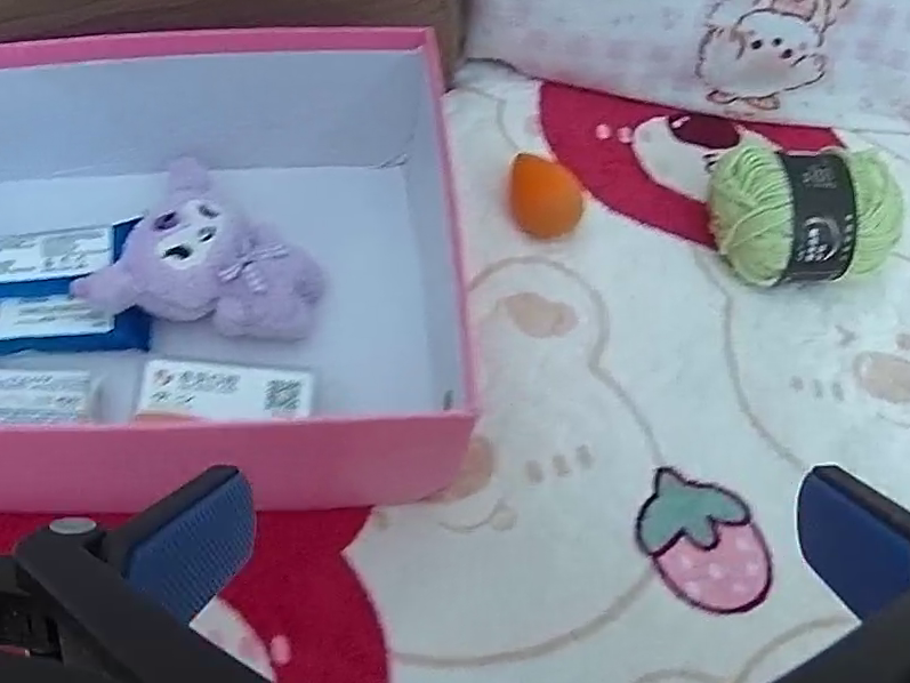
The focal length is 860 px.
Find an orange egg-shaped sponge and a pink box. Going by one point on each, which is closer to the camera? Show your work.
Orange egg-shaped sponge: pixel (545, 192), depth ≈ 47.4 cm
Pink box: pixel (145, 463), depth ≈ 30.8 cm
Compare the depths: 30.8 < 47.4
Closer: pink box
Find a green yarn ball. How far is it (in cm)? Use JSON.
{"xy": [807, 211], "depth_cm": 45.5}
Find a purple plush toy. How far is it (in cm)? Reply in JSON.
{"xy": [219, 266], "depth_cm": 39.8}
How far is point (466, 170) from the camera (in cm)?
50.8
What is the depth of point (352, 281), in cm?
44.8
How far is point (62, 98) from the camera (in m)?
0.40
